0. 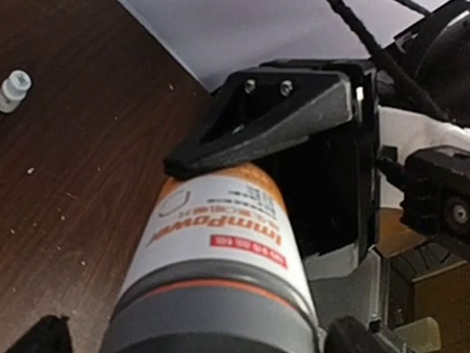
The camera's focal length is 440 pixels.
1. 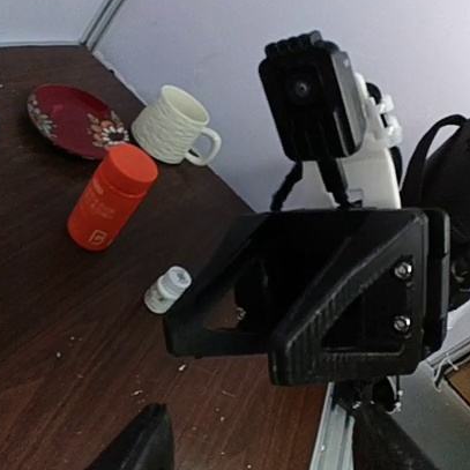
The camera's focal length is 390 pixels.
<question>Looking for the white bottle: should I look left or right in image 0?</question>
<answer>Left</answer>
